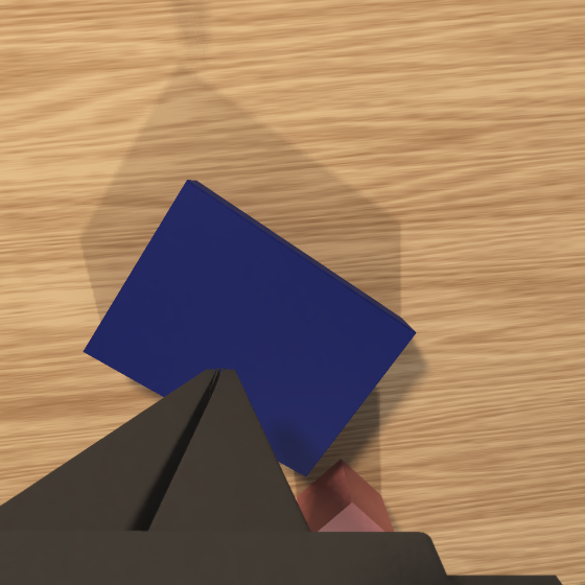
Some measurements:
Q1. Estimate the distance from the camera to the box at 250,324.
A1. 19.8 centimetres

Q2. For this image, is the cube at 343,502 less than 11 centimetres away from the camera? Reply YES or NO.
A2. NO

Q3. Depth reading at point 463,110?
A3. 20.5 centimetres

